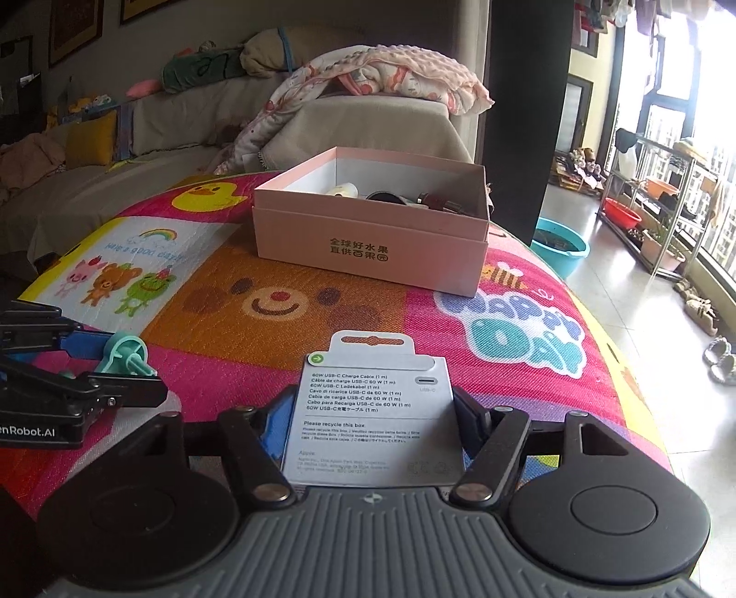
The short peg at (125,356) and pixel (522,271) are 33.9 centimeters apart.
Between pixel (259,84) and the short peg at (125,356), the nearer to the camera turns out to be the short peg at (125,356).
The real-world distance between pixel (164,511) and pixel (640,238) is approximately 253.2 centimeters.
